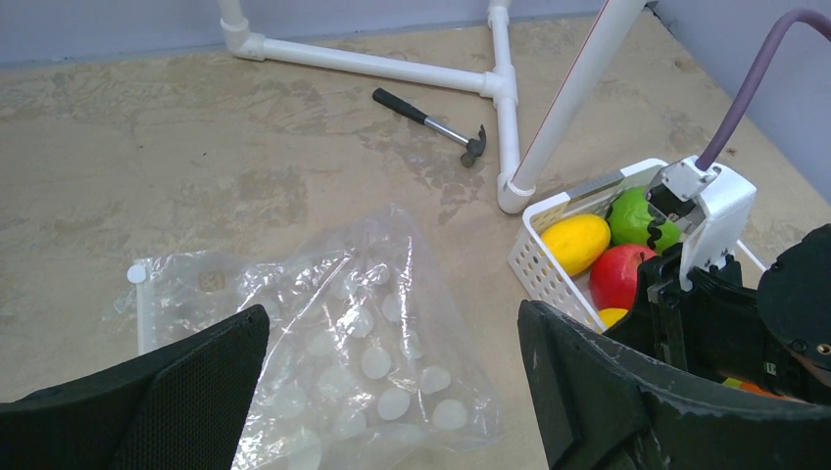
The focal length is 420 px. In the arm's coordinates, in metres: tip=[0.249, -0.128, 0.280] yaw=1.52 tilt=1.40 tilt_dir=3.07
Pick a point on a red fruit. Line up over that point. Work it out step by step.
Red fruit: at (612, 279)
Going straight down, the gripper lands at: (368, 422)
Gap right in the picture ≈ 0.233 m
Gap up in the picture ≈ 0.130 m
Picture right, in the arm's axes = (cos(yaw), sin(yaw)) = (cos(1.52), sin(1.52)) = (0.051, 0.999)
Picture up, in the arm's axes = (-sin(yaw), cos(yaw)) = (-0.999, 0.051)
Move = gap right * picture right + gap up * picture up = 0.233 * (0.051, 0.999) + 0.130 * (-0.999, 0.051) = (-0.118, 0.239) m
Target = tip + move = (0.249, -0.128) + (-0.118, 0.239) = (0.131, 0.111) m
Length of the move = sqrt((-0.118)^2 + 0.239^2) = 0.267 m
Lined up to begin with (within 0.02 m)? 0.267 >= 0.02, so no
